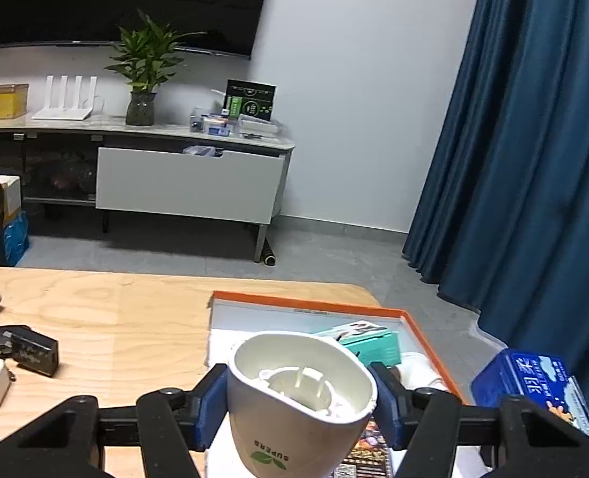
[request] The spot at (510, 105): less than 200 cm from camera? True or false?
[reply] True.
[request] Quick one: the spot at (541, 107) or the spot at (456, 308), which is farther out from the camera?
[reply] The spot at (456, 308).
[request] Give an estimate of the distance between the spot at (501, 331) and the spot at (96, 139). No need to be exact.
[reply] About 155 cm.
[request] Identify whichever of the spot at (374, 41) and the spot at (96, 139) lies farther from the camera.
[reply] The spot at (374, 41).
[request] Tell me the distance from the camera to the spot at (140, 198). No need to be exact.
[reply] About 123 cm.
